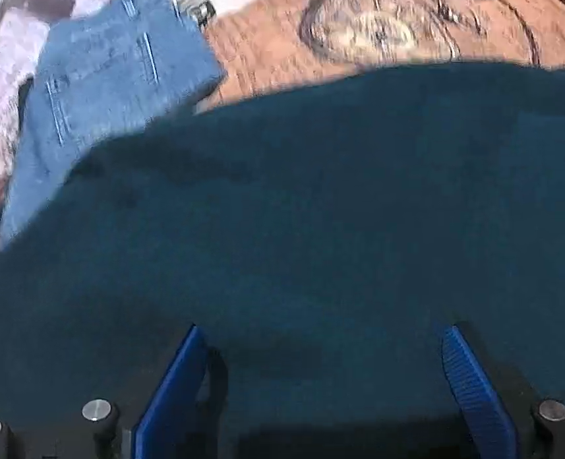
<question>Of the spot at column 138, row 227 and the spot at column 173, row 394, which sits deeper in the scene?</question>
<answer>the spot at column 138, row 227</answer>
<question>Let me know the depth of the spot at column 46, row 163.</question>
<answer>roughly 31.5 cm</answer>
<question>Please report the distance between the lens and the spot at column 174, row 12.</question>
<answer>roughly 38.8 cm</answer>
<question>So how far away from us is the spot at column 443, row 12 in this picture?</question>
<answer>roughly 31.4 cm</answer>
